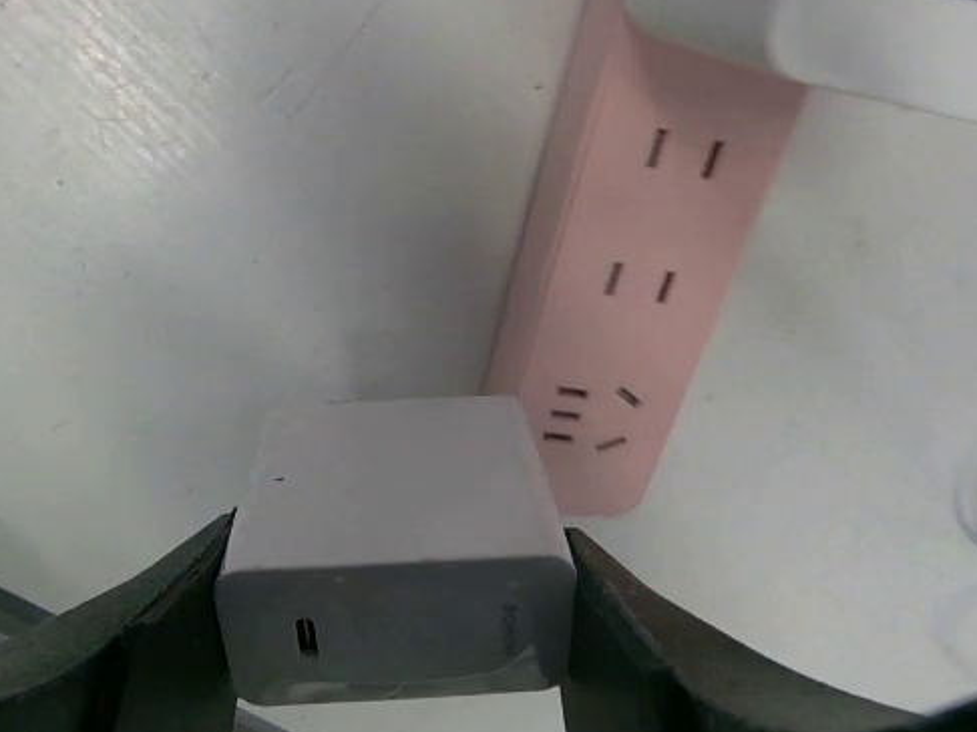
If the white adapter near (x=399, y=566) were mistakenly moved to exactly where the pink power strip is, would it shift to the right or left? right
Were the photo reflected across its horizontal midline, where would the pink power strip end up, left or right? right
